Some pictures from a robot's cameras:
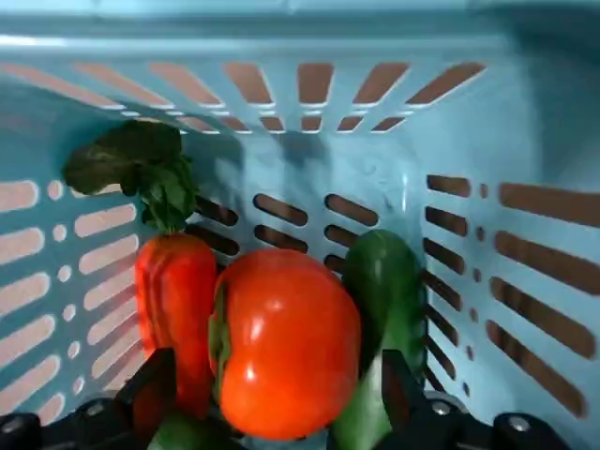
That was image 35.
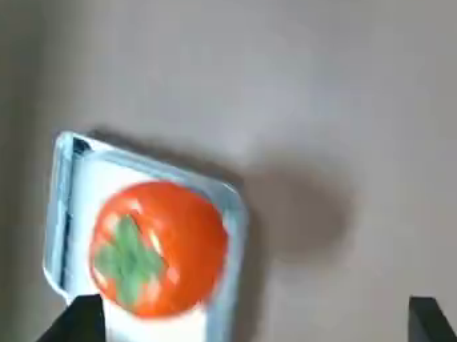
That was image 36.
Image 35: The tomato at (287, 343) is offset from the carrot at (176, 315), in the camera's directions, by 57 mm to the right, 4 mm down and 31 mm back.
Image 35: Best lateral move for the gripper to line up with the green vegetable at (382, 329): right.
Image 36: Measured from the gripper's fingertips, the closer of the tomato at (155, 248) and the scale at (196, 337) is the tomato.
